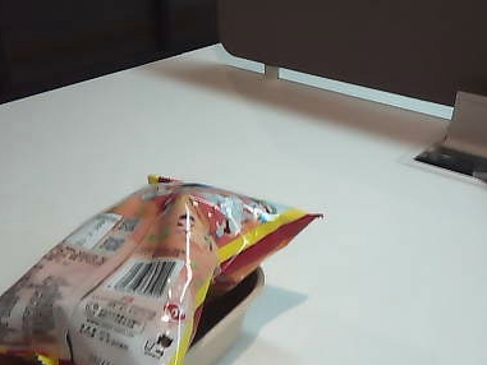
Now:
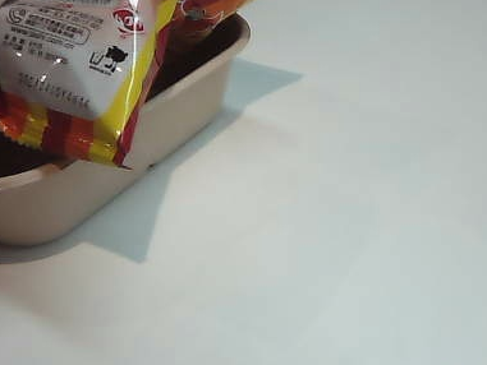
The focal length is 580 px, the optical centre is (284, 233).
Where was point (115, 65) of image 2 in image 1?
[163, 350]
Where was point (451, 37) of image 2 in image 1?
[433, 256]
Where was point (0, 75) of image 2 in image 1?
[74, 354]
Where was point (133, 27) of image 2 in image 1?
[178, 317]
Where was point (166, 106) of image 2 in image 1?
[197, 354]
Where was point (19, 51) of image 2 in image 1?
[92, 338]
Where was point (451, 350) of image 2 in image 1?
out of view
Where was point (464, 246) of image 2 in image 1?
out of view
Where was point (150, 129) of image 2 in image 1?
out of view
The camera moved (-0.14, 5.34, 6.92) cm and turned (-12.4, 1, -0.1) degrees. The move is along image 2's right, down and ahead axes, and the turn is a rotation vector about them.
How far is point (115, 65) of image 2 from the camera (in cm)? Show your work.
In image 1: (163, 350)
Lens distortion: small
Without the rotation = (163, 350) rotated by (12.4, -1, 0.1) degrees = (155, 223)
Parallax in y = 223 - 65 = 158 px
Pixels from centre = 223 - 233 = -10 px
Depth = (focal length * move down - pixels from centre * move ahead) / parallax = (580 * 5.34 - (-10) * 6.92) / 158 = (3097.2 - (-69.2)) / 158 = 3166.4 / 158 = 20.0 cm
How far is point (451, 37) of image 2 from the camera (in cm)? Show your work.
In image 1: (433, 256)
Lens distortion: small
Without the rotation = (433, 256) rotated by (12.4, -1, 0.1) degrees = (424, 130)
Parallax in y = 130 - 37 = 93 px
Pixels from centre = 130 - 233 = -103 px
Depth = (focal length * move down - pixels from centre * move ahead) / parallax = (580 * 5.34 - (-103) * 6.92) / 93 = (3097.2 - (-712.76)) / 93 = 3809.96 / 93 = 41.0 cm
